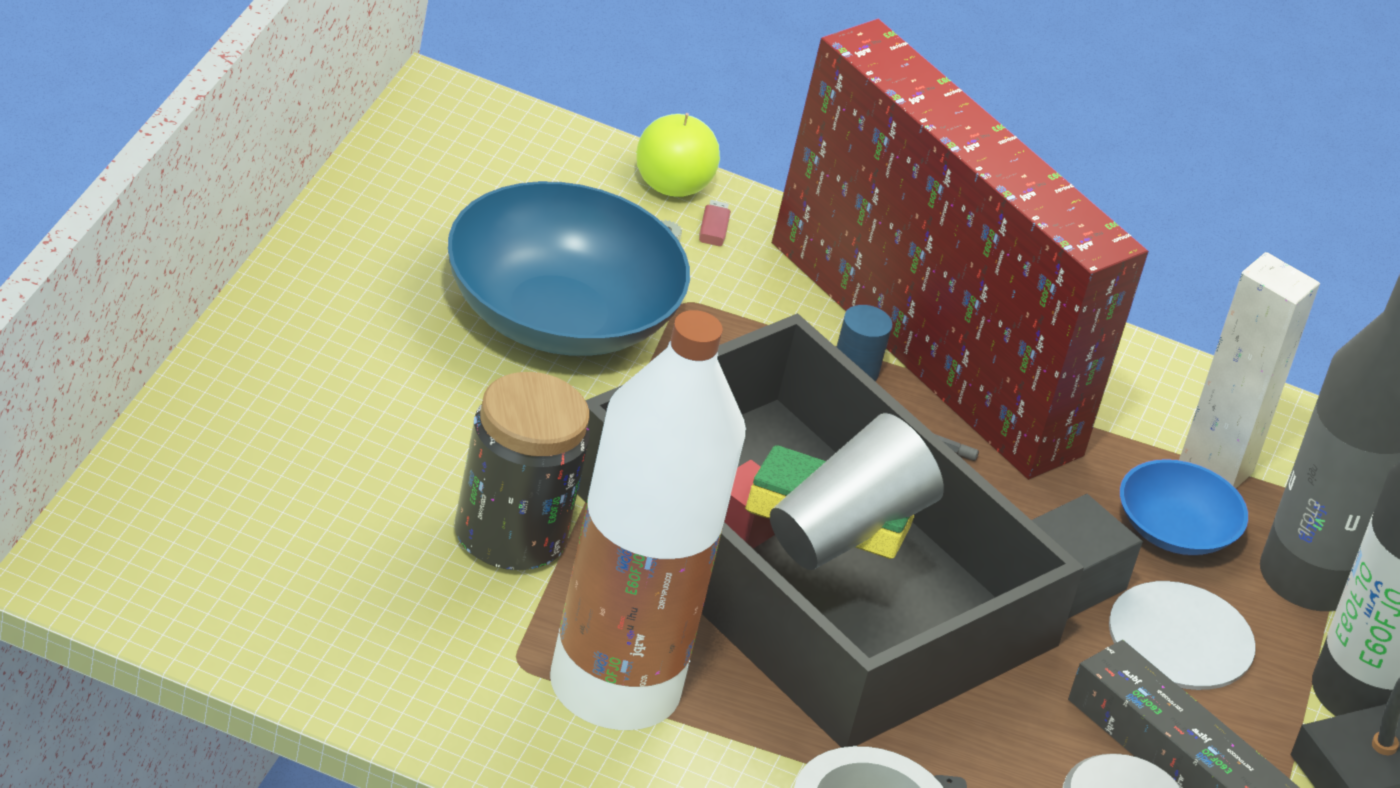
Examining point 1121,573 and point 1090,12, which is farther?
point 1090,12

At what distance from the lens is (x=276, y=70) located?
3.012m

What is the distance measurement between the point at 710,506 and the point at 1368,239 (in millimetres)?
2090

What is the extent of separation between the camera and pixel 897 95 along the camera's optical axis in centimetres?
307.6

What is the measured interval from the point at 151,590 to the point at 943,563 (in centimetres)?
55.4

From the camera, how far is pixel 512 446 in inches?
111.91

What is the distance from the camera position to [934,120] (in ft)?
10.043

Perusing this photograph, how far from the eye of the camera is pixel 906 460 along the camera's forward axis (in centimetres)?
288.2

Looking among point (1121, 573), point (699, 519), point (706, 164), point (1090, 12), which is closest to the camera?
point (699, 519)

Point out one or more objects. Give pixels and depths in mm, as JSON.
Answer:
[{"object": "bottle", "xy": [650, 534], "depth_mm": 2706}, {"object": "jar", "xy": [522, 471], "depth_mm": 2850}]

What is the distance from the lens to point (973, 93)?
4728 millimetres

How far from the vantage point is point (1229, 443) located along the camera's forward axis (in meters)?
3.090

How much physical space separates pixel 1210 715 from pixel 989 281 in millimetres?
368

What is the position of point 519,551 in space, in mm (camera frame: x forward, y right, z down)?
(2896, -122, 106)

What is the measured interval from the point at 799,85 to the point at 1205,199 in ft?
1.500

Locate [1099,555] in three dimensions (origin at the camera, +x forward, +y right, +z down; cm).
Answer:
(296.1, 27.5, 11.1)

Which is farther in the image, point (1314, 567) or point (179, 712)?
point (1314, 567)

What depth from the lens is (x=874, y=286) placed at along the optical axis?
3.154 m
